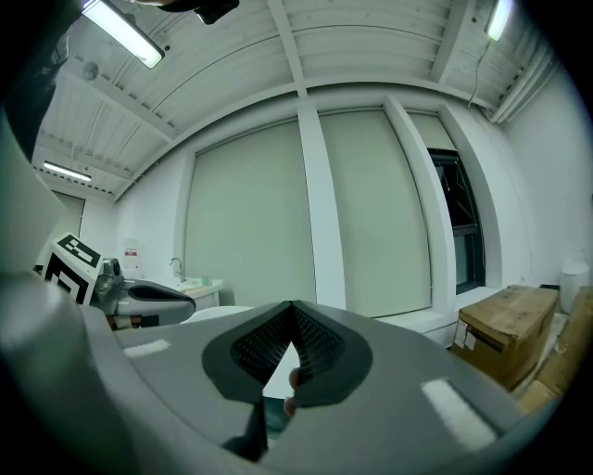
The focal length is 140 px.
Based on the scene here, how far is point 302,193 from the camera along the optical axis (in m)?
1.175

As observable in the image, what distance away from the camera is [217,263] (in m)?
1.281

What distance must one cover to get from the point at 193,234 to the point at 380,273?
1.916m

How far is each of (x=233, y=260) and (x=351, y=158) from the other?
4.691 feet

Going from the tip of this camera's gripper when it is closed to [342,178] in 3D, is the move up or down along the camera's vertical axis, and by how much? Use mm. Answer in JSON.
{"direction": "up", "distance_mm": 523}

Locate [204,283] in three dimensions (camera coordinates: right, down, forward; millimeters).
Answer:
(-755, 416, 1009)

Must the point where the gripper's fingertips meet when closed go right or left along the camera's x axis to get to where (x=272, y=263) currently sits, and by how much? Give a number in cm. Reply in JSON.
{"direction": "left", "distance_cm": 17.9}

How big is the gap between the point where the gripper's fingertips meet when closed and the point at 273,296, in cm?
113.1

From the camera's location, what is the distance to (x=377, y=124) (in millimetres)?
1083

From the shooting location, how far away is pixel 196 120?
1288mm

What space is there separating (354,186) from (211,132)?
1778 mm

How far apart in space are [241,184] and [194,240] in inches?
33.38

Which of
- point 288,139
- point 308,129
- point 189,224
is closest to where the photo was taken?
point 308,129

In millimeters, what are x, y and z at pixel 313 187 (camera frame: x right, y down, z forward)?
(143, -349, 1032)

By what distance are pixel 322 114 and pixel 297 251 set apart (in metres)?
1.456

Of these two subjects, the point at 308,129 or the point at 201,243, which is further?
the point at 201,243

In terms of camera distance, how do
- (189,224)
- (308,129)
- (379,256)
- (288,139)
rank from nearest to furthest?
1. (379,256)
2. (308,129)
3. (288,139)
4. (189,224)

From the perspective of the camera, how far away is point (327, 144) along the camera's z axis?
3.875ft

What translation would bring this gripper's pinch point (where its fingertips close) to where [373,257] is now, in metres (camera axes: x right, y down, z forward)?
(0.616, 0.132, 0.879)

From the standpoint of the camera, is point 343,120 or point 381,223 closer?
point 381,223

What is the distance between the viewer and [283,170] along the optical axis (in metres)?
1.241

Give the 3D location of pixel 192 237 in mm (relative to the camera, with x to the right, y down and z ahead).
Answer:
(-1191, 52, 1408)

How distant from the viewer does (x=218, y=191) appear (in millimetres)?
1391

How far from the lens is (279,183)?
123.3 cm

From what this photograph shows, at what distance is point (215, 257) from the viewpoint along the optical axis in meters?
1.294

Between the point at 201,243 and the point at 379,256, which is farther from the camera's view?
the point at 201,243

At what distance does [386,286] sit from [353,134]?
139.8cm
